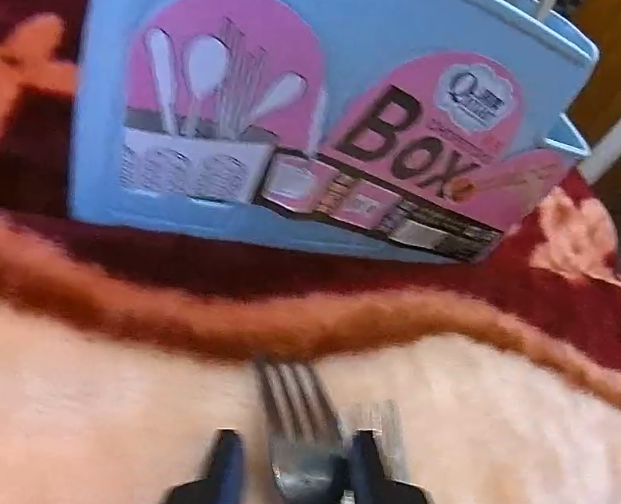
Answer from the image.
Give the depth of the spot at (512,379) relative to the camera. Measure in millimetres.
~181 millimetres.
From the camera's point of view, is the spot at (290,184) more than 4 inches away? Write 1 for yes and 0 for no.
1
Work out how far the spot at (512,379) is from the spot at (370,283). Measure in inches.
~2.8 inches.
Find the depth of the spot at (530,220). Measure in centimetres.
~29.1 centimetres.
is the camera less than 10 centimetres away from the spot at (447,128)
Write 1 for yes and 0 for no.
0
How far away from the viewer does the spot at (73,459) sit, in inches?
~4.0 inches.
